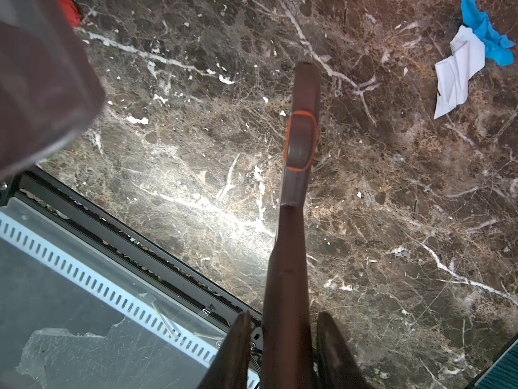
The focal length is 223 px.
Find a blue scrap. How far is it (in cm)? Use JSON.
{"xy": [488, 40], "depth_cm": 26.4}
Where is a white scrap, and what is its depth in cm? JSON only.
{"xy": [457, 74], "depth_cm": 26.9}
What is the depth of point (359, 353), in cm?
35.4
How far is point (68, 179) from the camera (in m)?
0.329
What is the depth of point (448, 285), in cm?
32.9
